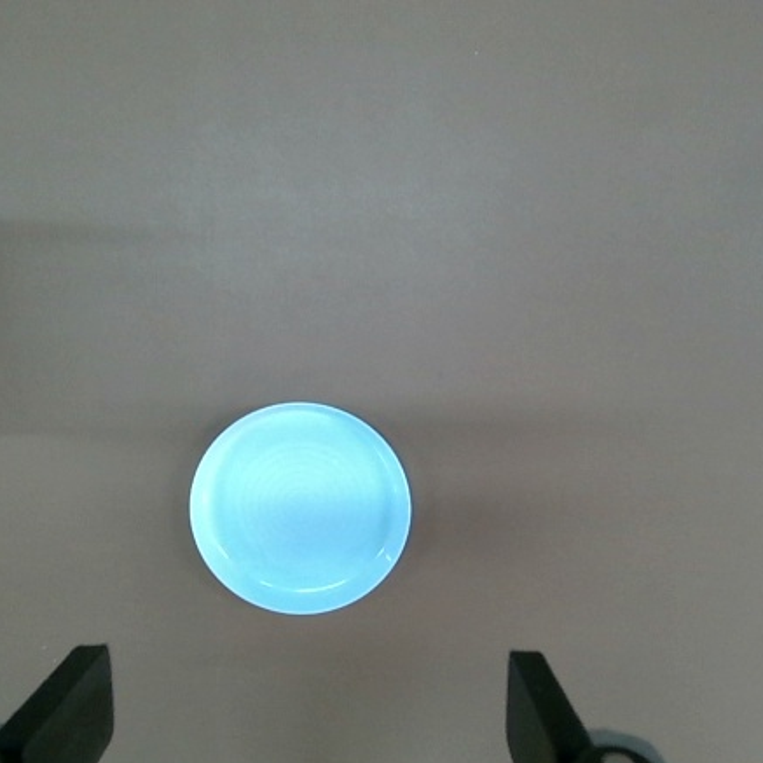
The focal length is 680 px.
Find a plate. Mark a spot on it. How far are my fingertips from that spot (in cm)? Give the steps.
Where the fingertips would meet: pixel (316, 667), depth ~ 16.4 cm
Plate: pixel (299, 496), depth ~ 58.3 cm
Forward = object depth - fingertip depth = 58.3 - 16.4 = 41.9 cm
Right of the fingertips ~ -4.2 cm
Down from the fingertips ~ 0.5 cm
Total distance = sqrt(forward**2 + right**2 + down**2) = sqrt(41.9**2 + (-4.2)**2 + 0.5**2) = 42.1 cm
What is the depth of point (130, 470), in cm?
57.8
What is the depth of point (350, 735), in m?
0.621
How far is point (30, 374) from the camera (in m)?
0.562
